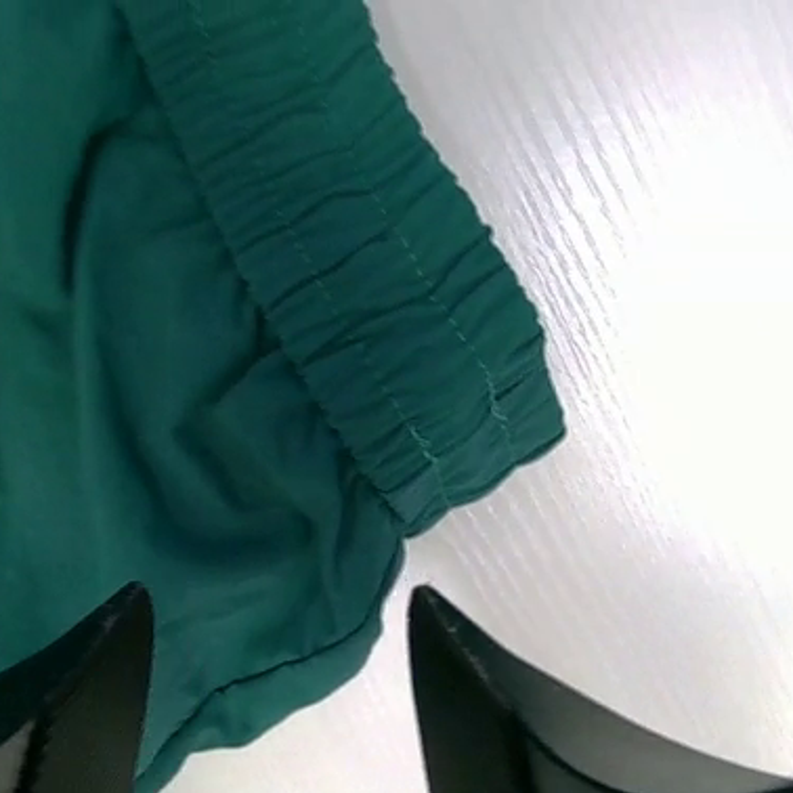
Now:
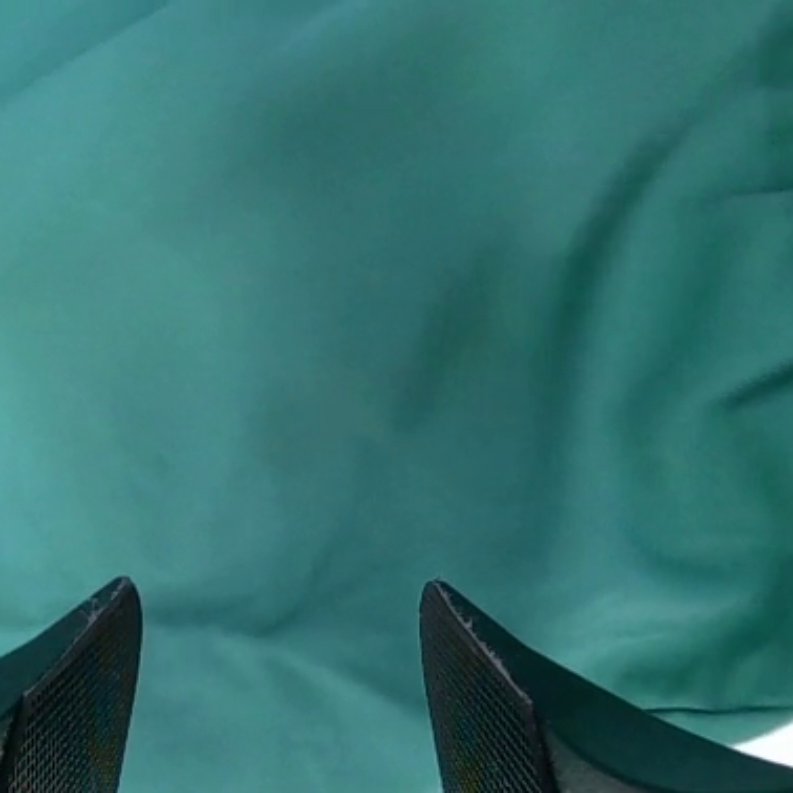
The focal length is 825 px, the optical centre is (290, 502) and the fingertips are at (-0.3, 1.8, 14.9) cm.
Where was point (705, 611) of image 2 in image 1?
[274, 576]
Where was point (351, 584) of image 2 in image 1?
out of view
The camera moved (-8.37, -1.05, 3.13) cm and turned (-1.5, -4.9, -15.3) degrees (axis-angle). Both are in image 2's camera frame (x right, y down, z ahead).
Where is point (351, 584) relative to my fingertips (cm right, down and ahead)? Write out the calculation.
In image 1: out of view, so can't triangulate
Depth ≈ 22.7 cm
Right of the camera = (x − centre x) × depth ÷ focal length = (351 − 290) × 22.7 ÷ 825 = 1.7 cm
Down from the camera = (y − centre y) × depth ÷ focal length = (584 − 502) × 22.7 ÷ 825 = 2.3 cm
Offset = (right, down, depth) − fingertips = (1.7, 2.3, 22.7) − (-0.3, 1.8, 14.9) = (2.0, 0.5, 7.8) cm
Between the fingers? no
